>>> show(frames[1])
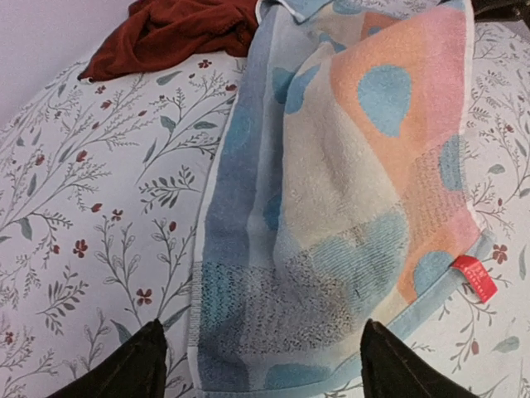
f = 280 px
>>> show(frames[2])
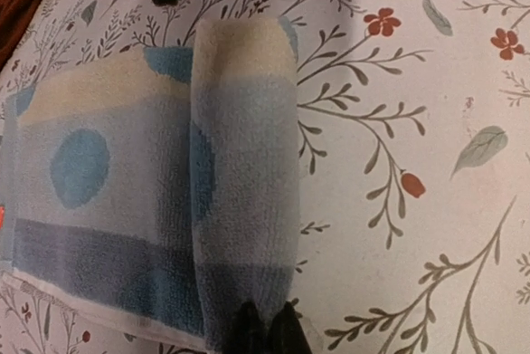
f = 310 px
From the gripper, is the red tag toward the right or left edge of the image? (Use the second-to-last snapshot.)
right
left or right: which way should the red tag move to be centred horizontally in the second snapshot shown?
right
